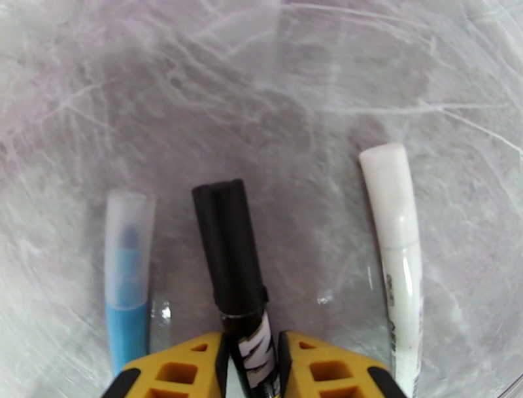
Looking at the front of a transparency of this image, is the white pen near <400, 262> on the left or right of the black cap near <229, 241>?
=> right
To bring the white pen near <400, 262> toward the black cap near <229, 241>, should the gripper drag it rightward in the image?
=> no
